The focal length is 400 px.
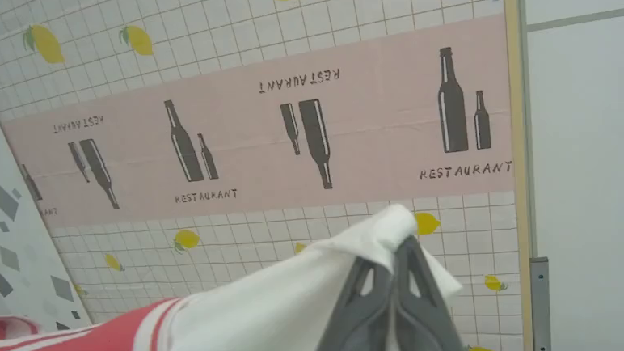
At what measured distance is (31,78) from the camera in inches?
42.17

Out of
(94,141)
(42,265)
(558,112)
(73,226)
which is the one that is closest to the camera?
(558,112)

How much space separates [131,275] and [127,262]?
1.59 inches

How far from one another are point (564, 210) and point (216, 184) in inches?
31.52

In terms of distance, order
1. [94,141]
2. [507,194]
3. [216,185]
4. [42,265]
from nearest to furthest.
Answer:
[507,194] → [216,185] → [94,141] → [42,265]

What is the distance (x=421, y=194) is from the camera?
770 mm

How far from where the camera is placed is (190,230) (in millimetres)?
1030

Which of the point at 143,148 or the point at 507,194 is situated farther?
the point at 143,148

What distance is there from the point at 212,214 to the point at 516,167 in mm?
683

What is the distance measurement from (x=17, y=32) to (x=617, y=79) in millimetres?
1328

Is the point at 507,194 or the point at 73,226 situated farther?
the point at 73,226

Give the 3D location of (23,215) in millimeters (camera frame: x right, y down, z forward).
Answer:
(-812, 117, 1253)

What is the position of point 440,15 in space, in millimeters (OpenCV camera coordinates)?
(220, -273, 675)

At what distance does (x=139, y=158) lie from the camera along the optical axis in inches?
40.05

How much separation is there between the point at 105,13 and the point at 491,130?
829mm

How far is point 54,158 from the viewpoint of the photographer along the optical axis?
1127 mm

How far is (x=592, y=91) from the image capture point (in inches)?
29.42

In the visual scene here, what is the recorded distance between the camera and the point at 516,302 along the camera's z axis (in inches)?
29.51

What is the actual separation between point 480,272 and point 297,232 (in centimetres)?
41.0

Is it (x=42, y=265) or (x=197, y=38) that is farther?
(x=42, y=265)

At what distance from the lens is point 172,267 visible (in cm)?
109.6

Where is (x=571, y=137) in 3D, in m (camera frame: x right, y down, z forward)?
(0.557, -0.084, 0.786)

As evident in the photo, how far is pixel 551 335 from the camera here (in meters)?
0.921
